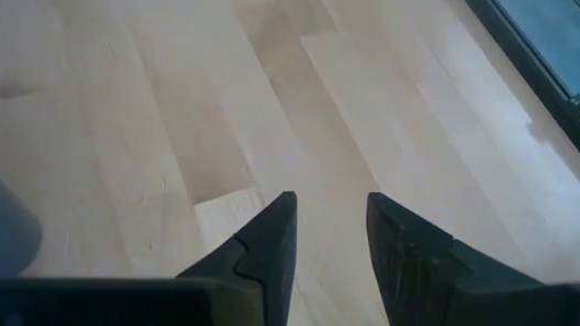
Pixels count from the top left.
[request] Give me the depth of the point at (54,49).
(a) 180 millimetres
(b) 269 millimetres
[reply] b
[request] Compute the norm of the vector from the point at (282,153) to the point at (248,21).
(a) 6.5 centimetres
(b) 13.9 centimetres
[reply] b
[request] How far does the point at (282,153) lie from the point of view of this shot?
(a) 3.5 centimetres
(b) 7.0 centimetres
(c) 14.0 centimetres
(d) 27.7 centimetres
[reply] d
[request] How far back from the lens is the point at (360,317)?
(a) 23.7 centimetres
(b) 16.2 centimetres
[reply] a
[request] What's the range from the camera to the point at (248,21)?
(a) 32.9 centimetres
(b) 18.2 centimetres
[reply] a
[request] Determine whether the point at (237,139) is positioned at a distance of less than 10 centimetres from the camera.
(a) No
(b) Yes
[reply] a
